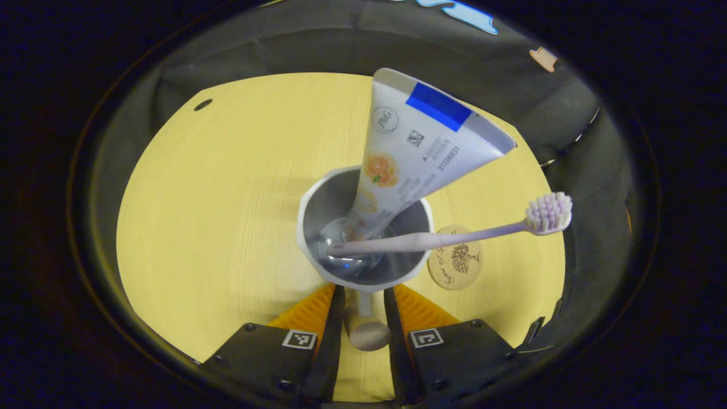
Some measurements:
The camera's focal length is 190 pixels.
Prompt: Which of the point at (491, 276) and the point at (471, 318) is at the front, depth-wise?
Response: the point at (471, 318)

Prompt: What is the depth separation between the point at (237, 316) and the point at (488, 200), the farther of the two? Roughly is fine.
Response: 14 centimeters

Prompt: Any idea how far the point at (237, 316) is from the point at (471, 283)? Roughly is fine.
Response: 34 centimeters

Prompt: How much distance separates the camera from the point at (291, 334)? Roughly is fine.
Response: 6 centimeters

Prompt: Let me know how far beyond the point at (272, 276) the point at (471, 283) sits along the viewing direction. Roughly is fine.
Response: 4 centimeters

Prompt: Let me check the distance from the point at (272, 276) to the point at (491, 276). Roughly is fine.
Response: 33 centimeters

